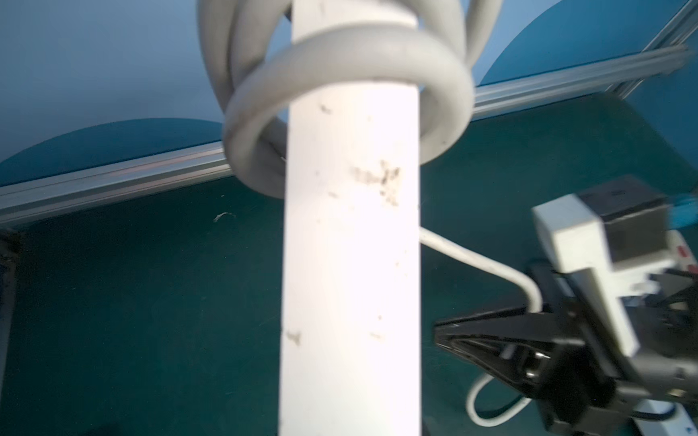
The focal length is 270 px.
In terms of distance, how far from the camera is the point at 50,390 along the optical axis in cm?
28.3

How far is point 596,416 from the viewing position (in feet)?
0.495

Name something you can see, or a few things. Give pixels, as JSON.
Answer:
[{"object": "cord", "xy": [352, 57]}]

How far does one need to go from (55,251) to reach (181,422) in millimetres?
271

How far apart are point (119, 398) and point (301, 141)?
38.6cm

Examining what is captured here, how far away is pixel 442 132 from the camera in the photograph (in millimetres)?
73

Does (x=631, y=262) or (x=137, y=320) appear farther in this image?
(x=137, y=320)

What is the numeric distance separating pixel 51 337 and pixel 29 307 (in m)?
0.051

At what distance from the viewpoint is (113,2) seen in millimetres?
239

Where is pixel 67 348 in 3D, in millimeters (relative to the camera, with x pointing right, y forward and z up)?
(-324, 302, -139)

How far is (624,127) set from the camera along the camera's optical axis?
0.555 metres

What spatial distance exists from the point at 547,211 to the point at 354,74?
0.496 ft

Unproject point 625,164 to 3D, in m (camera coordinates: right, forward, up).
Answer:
(0.516, 0.509, 0.093)

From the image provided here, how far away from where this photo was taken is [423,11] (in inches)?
2.37

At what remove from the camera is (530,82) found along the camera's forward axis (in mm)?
460

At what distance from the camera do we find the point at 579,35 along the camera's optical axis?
1.543 ft

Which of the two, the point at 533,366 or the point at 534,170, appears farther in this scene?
the point at 534,170

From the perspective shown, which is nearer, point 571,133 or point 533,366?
point 533,366
